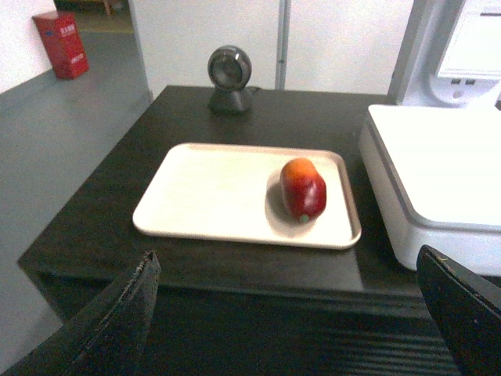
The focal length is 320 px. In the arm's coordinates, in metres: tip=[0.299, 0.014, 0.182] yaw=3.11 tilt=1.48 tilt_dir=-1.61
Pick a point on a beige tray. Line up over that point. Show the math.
Beige tray: pixel (210, 192)
Spot straight below the gripper: below the picture
Error right in the picture ≈ -0.072 m
Error up in the picture ≈ 0.320 m
Picture right, in the arm's axes = (cos(yaw), sin(yaw)) = (cos(3.11), sin(3.11)) = (-1.000, 0.032)
Picture up, in the arm's axes = (-sin(yaw), cos(yaw)) = (-0.032, -1.000)
Move = error right × picture right + error up × picture up = -0.072 × (-1.000, 0.032) + 0.320 × (-0.032, -1.000) = (0.062, -0.322) m
Goal = tip + move = (0.299, 0.014) + (0.062, -0.322) = (0.361, -0.308) m
Length of the move = √(0.062² + (-0.322)²) = 0.328 m
Lined up to begin with (within 0.02 m)? 0.328 ≥ 0.02, so no
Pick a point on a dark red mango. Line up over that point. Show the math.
Dark red mango: pixel (302, 189)
Spot straight below the gripper: below the picture
Error right in the picture ≈ 0.055 m
Error up in the picture ≈ 0.261 m
Picture right, in the arm's axes = (cos(yaw), sin(yaw)) = (cos(3.11), sin(3.11)) = (-1.000, 0.032)
Picture up, in the arm's axes = (-sin(yaw), cos(yaw)) = (-0.032, -1.000)
Move = error right × picture right + error up × picture up = 0.055 × (-1.000, 0.032) + 0.261 × (-0.032, -1.000) = (-0.063, -0.259) m
Goal = tip + move = (0.299, 0.014) + (-0.063, -0.259) = (0.236, -0.245) m
Length of the move = √((-0.063)² + (-0.259)²) = 0.267 m
Lined up to begin with (within 0.02 m)? 0.267 ≥ 0.02, so no
